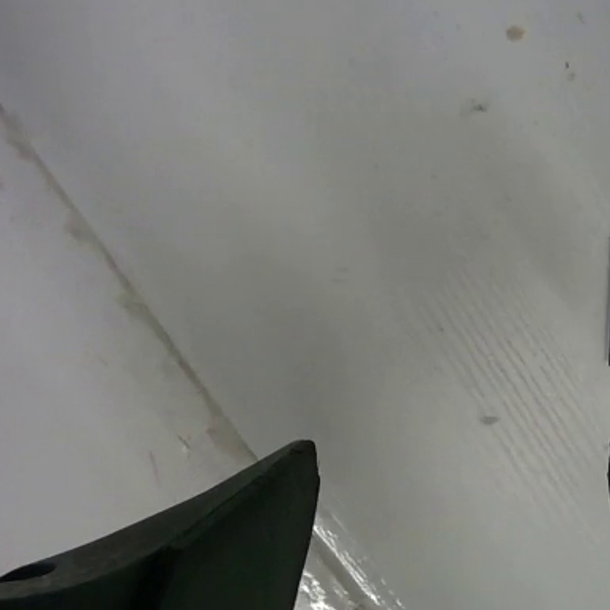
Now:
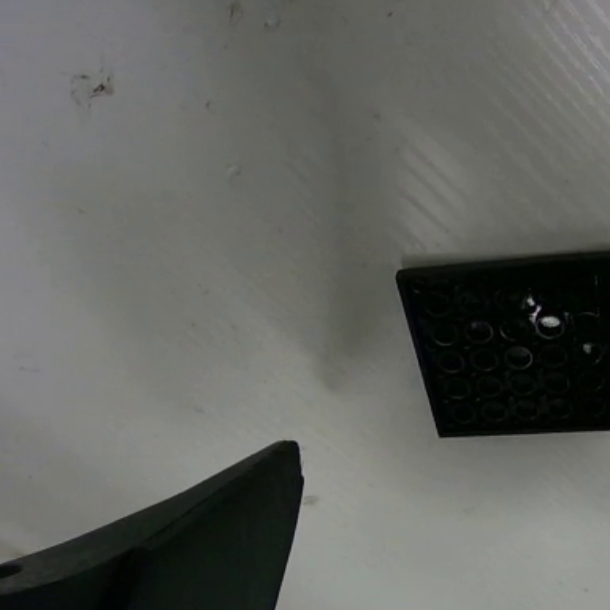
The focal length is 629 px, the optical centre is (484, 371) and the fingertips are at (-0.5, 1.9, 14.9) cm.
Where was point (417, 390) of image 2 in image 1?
[602, 327]
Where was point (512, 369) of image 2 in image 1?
out of view
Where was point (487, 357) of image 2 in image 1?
out of view
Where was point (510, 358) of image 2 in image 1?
out of view
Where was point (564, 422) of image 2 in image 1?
out of view
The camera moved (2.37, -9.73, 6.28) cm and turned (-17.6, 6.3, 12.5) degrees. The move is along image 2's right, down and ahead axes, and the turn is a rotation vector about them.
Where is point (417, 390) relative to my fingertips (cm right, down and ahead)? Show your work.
Match in image 1: (602, 327)
Lens distortion: small
With the camera's turn undone = (602, 327) rotated by (17.6, -6.3, -12.5) degrees = (503, 106)
Disparity in y = 106 - 390 = -284 px
Pixels from centre = 106 - 371 = -265 px
Depth = (focal length * move down - pixels from centre * move ahead) / disparity = (629 * (-9.73) - (-265) * 6.28) / (-284) = (-6120.17 - (-1664.2)) / (-284) = -4455.97 / (-284) = 15.7 cm
Right of the camera = (x - centre x) * depth / focal length = (417 - 484) * 15.7 / 629 = -1.7 cm
Down from the camera = (y - centre y) * depth / focal length = (390 - 371) * 15.7 / 629 = 0.5 cm
Offset = (right, down, depth) - fingertips = (-1.7, 0.5, 15.7) - (-0.5, 1.9, 14.9) = (-1.2, -1.4, 0.8) cm
If I closed now, would that point be between the fingertips? no
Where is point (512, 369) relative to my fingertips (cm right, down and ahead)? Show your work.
Match in image 1: out of view, so can't triangulate
Depth by eye: about 14.9 cm
Right of the camera = (x - centre x) * depth / focal length = (512 - 484) * 14.9 / 629 = 0.7 cm
Down from the camera = (y - centre y) * depth / focal length = (369 - 371) * 14.9 / 629 = 0.0 cm
Offset = (right, down, depth) - fingertips = (0.7, 0.0, 14.9) - (-0.5, 1.9, 14.9) = (1.2, -1.9, 0.0) cm
If I closed now, would that point be between the fingertips? maybe
